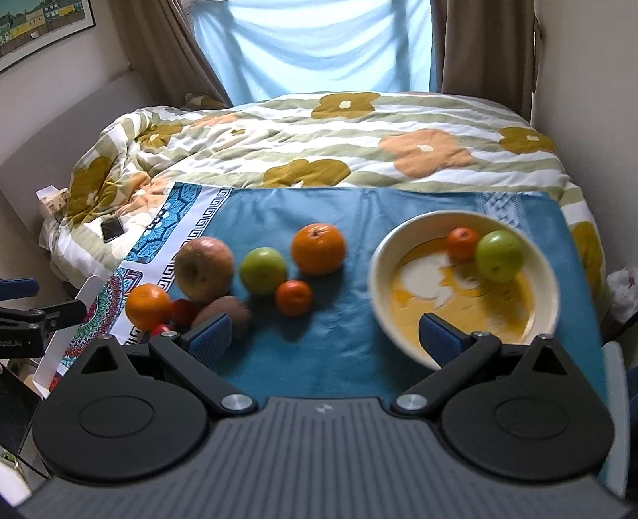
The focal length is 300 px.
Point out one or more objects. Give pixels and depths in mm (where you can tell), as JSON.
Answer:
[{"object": "cream bowl", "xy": [379, 256], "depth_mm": 299}, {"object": "green apple", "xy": [499, 256], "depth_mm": 259}, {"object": "mandarin", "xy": [463, 244], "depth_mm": 298}, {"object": "plastic bag", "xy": [622, 284]}]

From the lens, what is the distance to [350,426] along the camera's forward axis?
48mm

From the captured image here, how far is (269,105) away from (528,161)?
1.097m

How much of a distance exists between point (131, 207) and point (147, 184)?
142 mm

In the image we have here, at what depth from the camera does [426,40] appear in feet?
3.947

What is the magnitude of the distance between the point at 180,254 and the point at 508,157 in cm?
91.1

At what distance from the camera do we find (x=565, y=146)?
2.788 ft

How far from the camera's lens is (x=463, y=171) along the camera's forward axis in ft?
2.479

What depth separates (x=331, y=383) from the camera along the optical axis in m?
0.246

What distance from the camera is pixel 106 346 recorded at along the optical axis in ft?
0.224

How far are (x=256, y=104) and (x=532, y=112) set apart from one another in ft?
4.524

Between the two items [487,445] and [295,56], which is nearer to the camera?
[487,445]

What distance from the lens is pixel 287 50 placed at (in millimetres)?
1373

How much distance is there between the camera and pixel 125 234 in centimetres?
78.1

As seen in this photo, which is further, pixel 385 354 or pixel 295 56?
pixel 295 56

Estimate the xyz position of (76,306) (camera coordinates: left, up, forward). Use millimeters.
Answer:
(190, -46, 168)

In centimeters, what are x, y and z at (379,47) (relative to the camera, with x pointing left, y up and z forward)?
(-29.7, 104.1, 128.6)

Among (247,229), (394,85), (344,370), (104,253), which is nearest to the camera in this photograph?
(344,370)
